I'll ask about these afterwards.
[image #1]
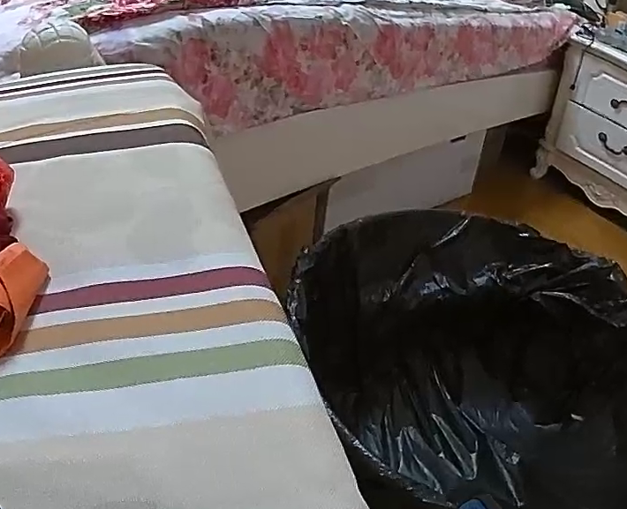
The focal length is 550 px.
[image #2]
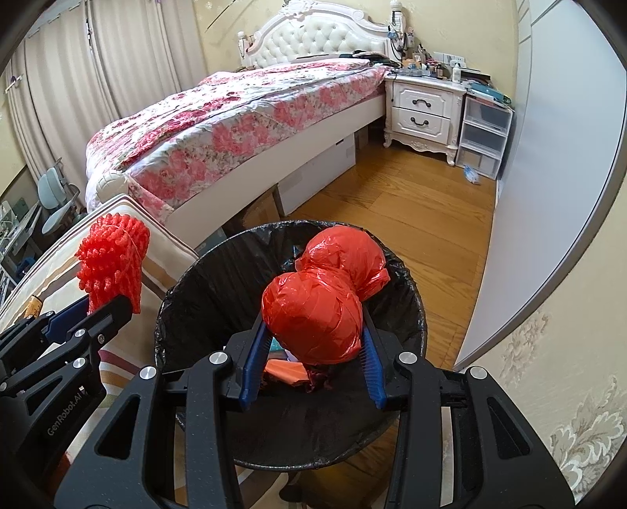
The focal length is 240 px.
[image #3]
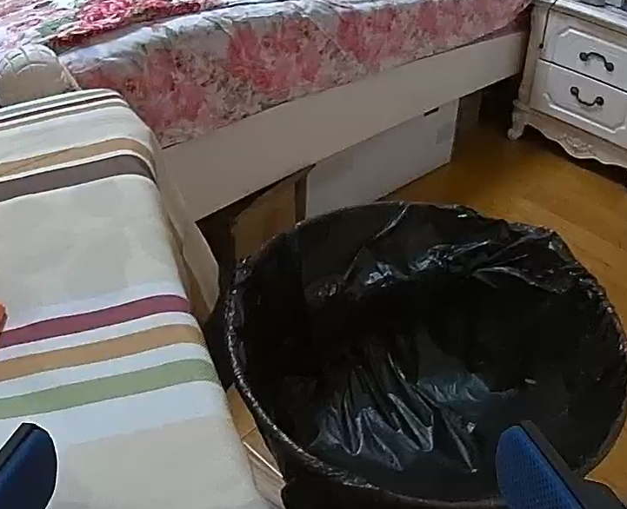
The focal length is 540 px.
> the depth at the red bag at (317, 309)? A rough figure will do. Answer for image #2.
Somewhere near 9 cm.
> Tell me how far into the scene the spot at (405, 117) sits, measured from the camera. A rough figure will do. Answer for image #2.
The depth is 134 cm.
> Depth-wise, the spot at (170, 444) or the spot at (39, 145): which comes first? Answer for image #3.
That's the spot at (170, 444).
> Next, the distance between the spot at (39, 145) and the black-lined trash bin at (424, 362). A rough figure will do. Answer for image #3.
I get 35 cm.
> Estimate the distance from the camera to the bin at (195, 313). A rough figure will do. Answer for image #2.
26 cm.
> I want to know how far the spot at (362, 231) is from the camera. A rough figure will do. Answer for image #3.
Estimated at 42 cm.
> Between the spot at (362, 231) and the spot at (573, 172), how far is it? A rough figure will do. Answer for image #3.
My estimate is 153 cm.
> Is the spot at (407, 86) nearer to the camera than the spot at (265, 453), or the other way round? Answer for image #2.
The nearer one is the spot at (265, 453).
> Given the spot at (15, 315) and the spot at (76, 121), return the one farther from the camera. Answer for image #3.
The spot at (76, 121) is more distant.
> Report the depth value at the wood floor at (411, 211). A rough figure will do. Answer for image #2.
It's 110 cm away.
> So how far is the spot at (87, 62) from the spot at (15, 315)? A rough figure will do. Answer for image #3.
Close to 55 cm.
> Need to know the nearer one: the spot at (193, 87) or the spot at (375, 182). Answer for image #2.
That would be the spot at (375, 182).
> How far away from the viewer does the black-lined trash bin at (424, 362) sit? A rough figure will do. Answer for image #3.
Looks like 43 cm.
